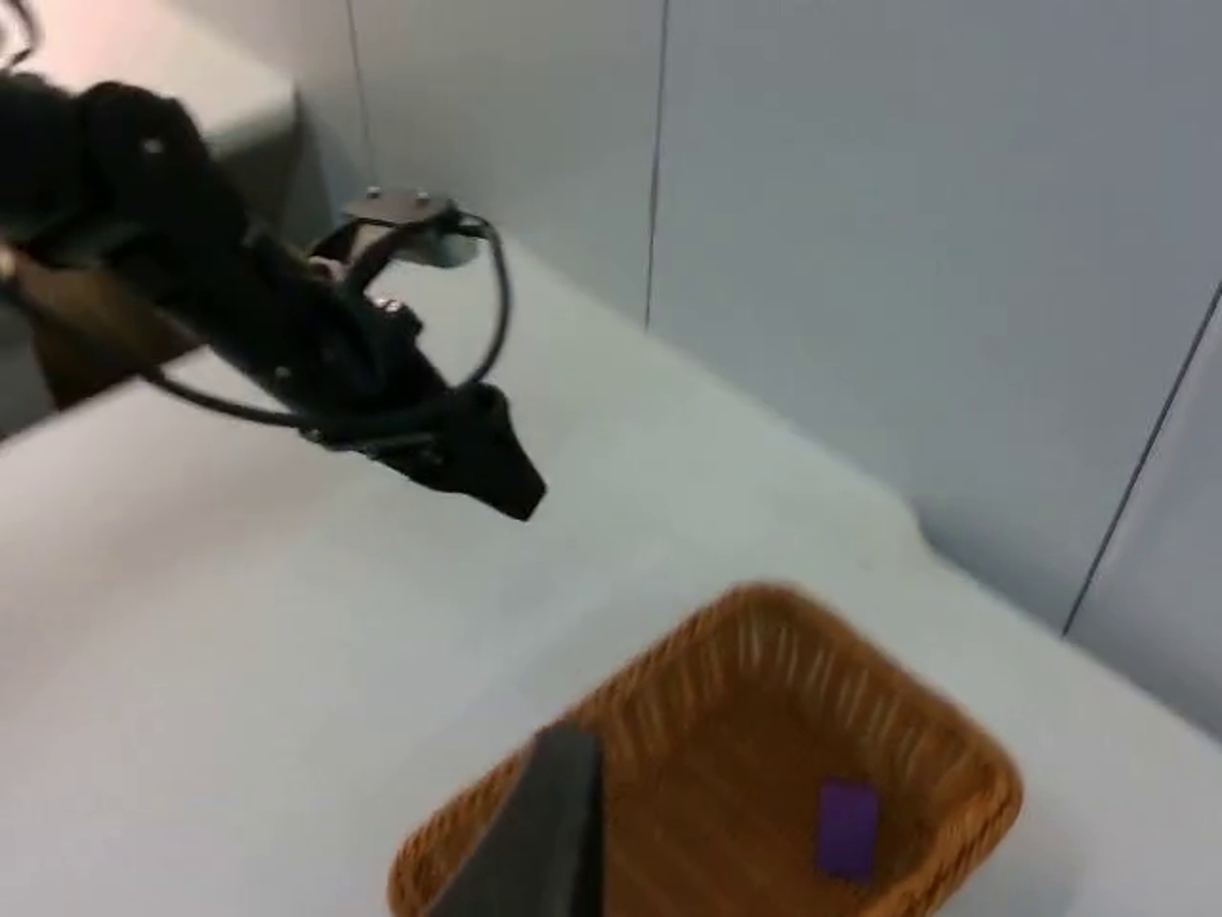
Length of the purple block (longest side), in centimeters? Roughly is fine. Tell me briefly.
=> Around 5 cm long.
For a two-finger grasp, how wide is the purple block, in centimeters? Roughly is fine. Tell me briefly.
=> Best guess: 3 cm.
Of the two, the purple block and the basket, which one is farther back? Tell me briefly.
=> Farther: the basket
